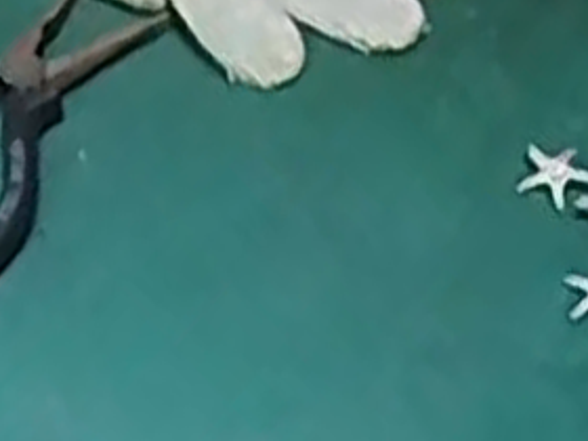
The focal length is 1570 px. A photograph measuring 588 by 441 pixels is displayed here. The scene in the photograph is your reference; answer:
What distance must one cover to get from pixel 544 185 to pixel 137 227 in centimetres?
12.9

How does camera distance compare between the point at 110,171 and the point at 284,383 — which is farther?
the point at 110,171

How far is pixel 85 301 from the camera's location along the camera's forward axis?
468mm

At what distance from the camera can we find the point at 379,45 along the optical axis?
0.547 meters

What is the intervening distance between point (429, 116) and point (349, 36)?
4.5cm

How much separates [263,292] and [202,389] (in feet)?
0.137

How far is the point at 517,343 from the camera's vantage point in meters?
0.452

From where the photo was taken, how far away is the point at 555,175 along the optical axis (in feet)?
1.636

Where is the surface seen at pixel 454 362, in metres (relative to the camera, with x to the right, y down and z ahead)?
(0.045, 0.040, 0.447)

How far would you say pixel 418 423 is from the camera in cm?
43.1

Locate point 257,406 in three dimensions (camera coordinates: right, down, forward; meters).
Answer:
(-0.010, 0.051, 0.436)

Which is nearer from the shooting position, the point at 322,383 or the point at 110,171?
the point at 322,383

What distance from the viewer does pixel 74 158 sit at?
50.9 centimetres

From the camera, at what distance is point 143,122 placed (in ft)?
1.720

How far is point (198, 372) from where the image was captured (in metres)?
0.447

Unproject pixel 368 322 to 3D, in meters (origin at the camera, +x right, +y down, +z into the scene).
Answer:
(0.021, 0.029, 0.458)

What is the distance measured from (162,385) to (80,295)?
0.045 meters

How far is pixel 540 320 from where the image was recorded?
460mm

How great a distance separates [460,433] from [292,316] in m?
0.063
